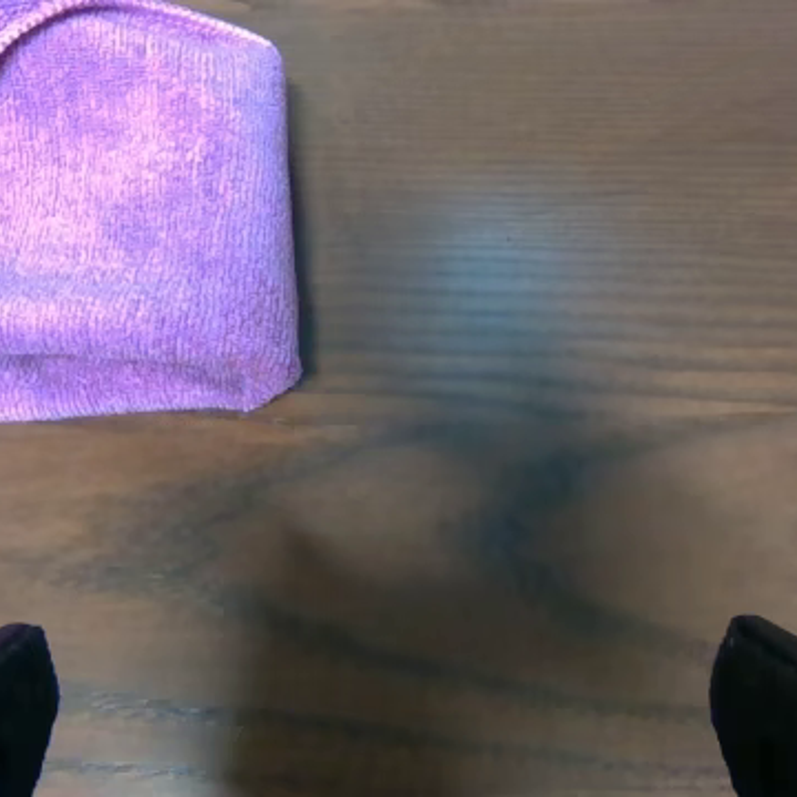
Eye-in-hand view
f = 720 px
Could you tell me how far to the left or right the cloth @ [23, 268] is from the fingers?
97 millimeters to the left
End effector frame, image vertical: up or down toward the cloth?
up
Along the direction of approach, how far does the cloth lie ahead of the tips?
125 millimeters
